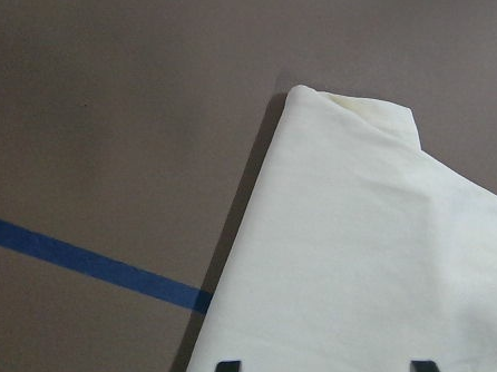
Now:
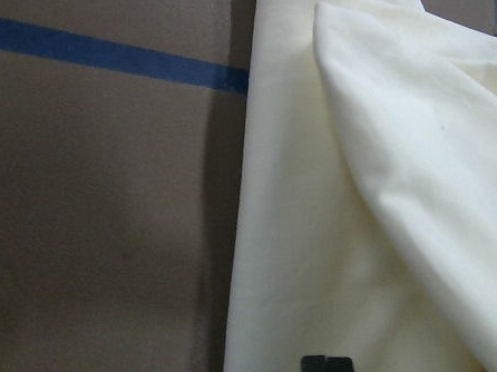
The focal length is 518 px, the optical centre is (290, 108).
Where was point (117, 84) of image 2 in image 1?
[127, 309]
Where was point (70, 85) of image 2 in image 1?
[93, 306]
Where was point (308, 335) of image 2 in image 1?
out of view
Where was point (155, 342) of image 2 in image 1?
out of view
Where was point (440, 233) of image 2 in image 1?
out of view
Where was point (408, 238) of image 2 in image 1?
out of view
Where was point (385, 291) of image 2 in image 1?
out of view
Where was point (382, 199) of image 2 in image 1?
out of view
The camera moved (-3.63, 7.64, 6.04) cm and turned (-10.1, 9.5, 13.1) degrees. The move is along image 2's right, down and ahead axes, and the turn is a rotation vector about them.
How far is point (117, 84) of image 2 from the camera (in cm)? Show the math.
In image 1: (127, 309)
Lens distortion: small
With the camera's turn undone = (127, 309) rotated by (10.1, -9.5, -13.1) degrees = (81, 260)
Parallax in y = 260 - 84 = 176 px
Pixels from centre = 260 - 108 = 152 px
Depth = (focal length × move down - pixels from centre × move ahead) / parallax = (518 × 7.64 - 152 × 6.04) / 176 = (3957.52 - 918.08) / 176 = 3039.44 / 176 = 17.3 cm
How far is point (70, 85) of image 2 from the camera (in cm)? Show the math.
In image 1: (93, 306)
Lens distortion: small
With the camera's turn undone = (93, 306) rotated by (10.1, -9.5, -13.1) degrees = (45, 267)
Parallax in y = 267 - 85 = 182 px
Pixels from centre = 267 - 108 = 159 px
Depth = (focal length × move down - pixels from centre × move ahead) / parallax = (518 × 7.64 - 159 × 6.04) / 182 = (3957.52 - 960.36) / 182 = 2997.16 / 182 = 16.5 cm
